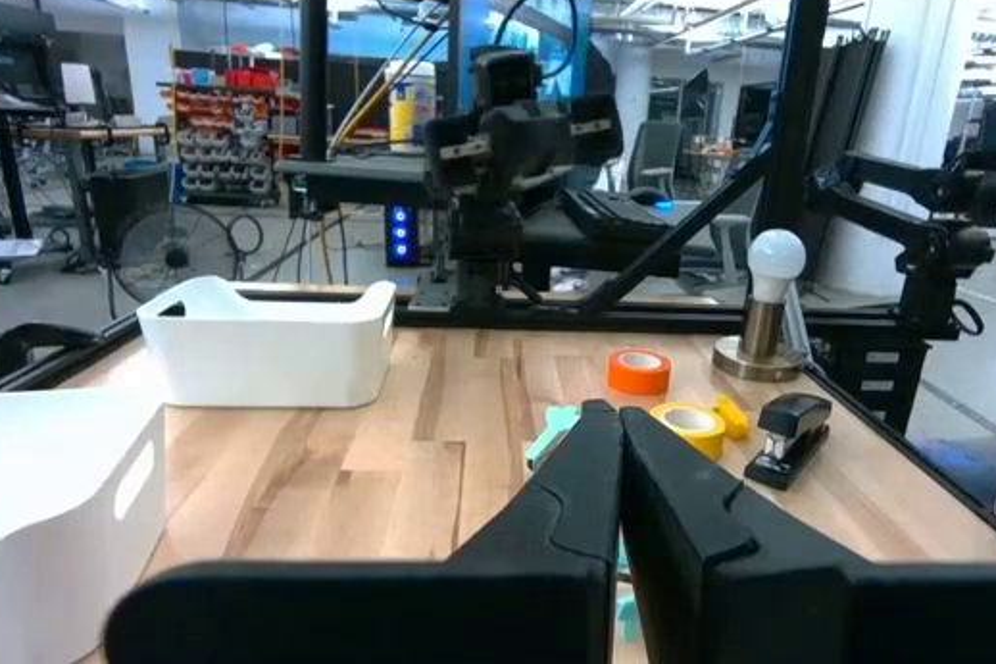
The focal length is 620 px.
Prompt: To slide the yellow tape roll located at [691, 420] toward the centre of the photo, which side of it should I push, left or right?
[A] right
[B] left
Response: A

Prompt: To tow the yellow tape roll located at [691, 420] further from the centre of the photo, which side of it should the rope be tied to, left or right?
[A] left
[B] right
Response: B

